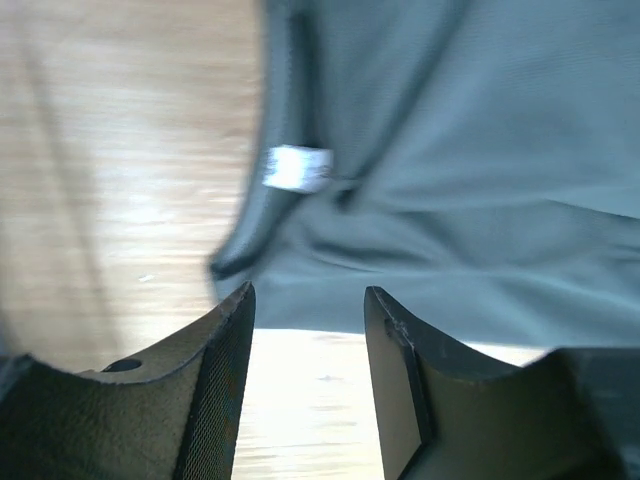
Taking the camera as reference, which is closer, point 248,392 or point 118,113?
point 118,113

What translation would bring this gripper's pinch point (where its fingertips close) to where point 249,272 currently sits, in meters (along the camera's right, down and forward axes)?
(-0.035, -0.002, 0.064)

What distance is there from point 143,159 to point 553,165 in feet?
0.662

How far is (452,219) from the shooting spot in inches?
8.87

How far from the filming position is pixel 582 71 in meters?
0.189

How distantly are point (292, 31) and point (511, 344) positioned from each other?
0.829 ft

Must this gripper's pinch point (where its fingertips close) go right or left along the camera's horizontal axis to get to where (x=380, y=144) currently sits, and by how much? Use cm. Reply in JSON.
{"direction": "right", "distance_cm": 3.0}

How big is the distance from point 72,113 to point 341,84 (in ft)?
0.399

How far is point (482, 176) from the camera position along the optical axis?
19.1cm

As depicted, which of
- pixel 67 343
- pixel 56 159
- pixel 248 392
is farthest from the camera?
pixel 248 392

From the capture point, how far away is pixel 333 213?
210 mm

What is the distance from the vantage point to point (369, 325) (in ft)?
0.433

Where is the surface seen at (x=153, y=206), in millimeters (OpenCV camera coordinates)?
(-87, -18, 202)

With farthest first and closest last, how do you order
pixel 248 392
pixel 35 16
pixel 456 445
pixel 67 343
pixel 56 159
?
pixel 248 392, pixel 67 343, pixel 56 159, pixel 35 16, pixel 456 445

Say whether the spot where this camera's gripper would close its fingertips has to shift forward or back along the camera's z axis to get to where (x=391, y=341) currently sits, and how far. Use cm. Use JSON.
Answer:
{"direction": "back", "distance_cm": 5.3}

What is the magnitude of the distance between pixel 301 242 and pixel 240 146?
57 millimetres

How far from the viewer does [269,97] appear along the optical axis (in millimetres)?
181

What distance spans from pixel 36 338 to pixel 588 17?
34.3 cm

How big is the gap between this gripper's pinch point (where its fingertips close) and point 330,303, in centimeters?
9.5

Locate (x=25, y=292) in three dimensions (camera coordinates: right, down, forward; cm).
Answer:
(-16.7, 2.8, 21.9)

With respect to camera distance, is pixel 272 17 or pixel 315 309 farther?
pixel 315 309

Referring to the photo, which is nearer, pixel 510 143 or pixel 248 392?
pixel 510 143

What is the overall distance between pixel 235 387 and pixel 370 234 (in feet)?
0.437

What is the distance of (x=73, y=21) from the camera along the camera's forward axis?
0.157 metres

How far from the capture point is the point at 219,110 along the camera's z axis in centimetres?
18.2

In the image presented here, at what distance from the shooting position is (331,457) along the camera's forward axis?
0.340m

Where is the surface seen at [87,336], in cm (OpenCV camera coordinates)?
(-14.4, 5.8, 24.0)
